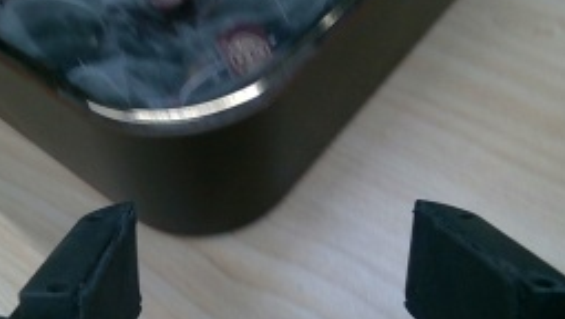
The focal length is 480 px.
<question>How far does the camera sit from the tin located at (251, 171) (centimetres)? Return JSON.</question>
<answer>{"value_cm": 15.9}</answer>
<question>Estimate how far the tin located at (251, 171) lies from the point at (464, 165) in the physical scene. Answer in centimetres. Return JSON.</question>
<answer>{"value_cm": 9.4}</answer>
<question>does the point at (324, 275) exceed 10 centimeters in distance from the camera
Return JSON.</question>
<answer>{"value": true}</answer>
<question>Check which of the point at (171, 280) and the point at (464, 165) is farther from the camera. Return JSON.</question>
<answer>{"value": "point at (464, 165)"}</answer>
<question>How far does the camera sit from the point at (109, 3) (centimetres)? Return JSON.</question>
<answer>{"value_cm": 18.8}</answer>
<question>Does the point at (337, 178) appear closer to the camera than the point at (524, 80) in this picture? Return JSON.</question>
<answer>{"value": true}</answer>
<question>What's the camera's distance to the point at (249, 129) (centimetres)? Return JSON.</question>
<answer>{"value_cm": 14.3}</answer>
